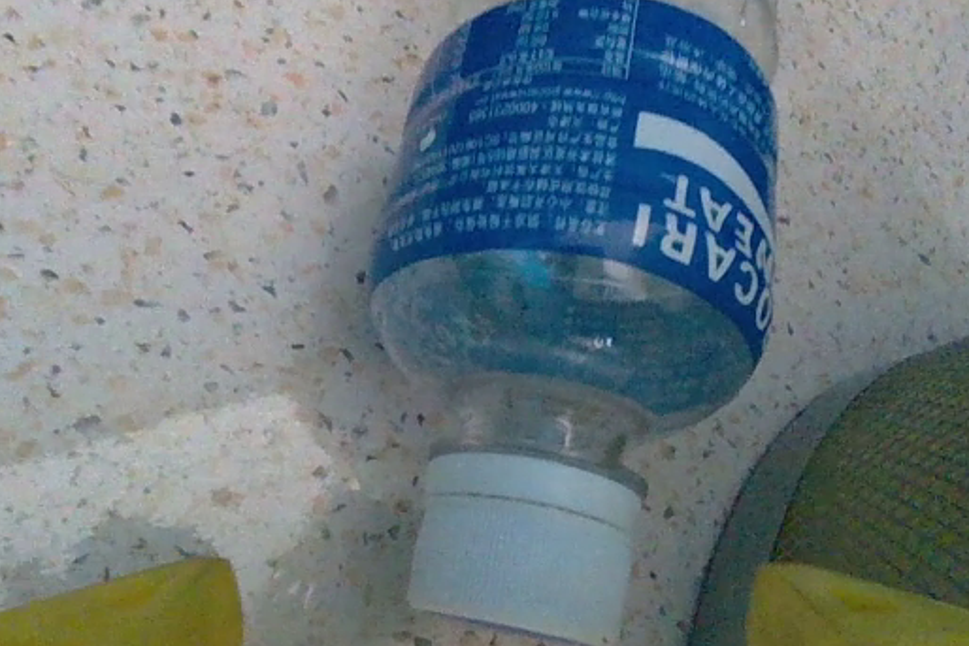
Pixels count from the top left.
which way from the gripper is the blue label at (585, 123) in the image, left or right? Right.
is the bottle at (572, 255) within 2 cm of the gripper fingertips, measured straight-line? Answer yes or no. No.
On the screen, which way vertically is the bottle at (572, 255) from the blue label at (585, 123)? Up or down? Down.
